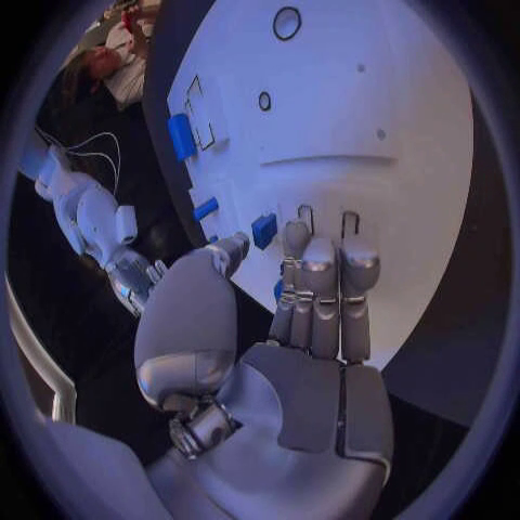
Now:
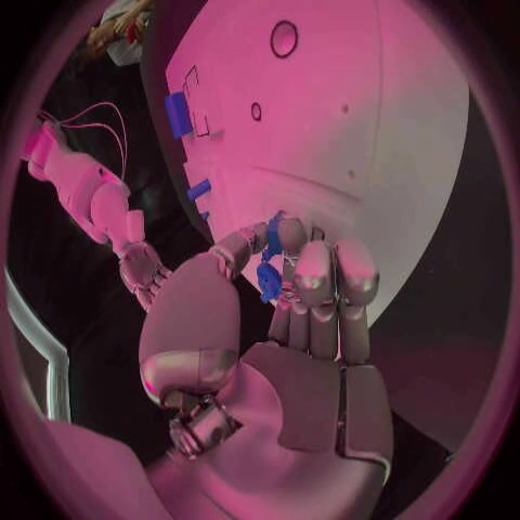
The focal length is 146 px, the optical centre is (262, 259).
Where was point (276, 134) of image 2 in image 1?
[289, 117]
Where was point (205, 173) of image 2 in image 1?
[211, 192]
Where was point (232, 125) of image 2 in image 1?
[238, 127]
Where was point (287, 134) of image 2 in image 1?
[302, 113]
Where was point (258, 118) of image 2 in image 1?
[267, 108]
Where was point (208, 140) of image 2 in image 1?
[213, 152]
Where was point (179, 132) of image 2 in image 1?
[182, 154]
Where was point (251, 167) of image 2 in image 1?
[263, 166]
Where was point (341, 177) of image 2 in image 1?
[369, 140]
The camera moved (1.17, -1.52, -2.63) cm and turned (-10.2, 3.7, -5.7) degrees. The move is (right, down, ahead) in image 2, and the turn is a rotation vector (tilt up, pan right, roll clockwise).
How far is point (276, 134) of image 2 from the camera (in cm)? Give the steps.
Match in image 1: (289, 117)
Lens distortion: too large to triangulate
Depth by eye ≈ 9.6 cm
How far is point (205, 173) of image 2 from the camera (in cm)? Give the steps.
Match in image 1: (211, 192)
Lens distortion: too large to triangulate
Depth by eye ≈ 21.3 cm
